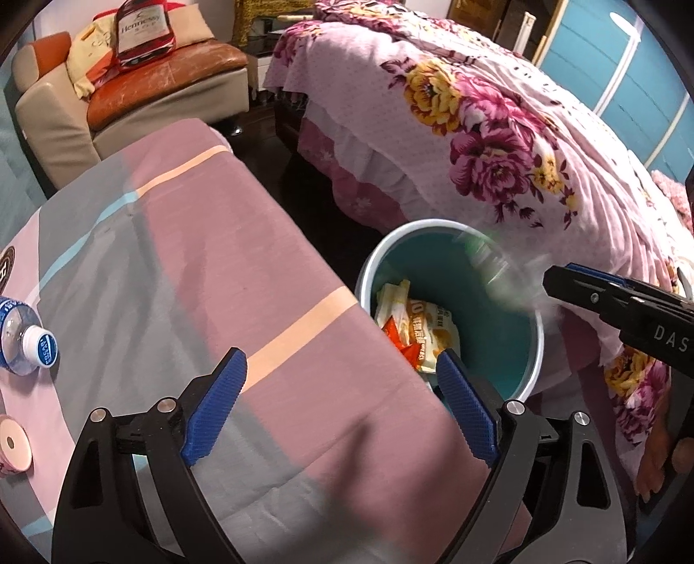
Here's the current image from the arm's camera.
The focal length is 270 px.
For this image, determine the depth of pixel (351, 199). [cm]
Roughly 57 cm
Tell which is farther away: pixel (514, 404) or pixel (562, 318).
Pixel (562, 318)
Which has the larger distance to the camera, pixel (407, 489) or pixel (206, 386)?
Pixel (407, 489)
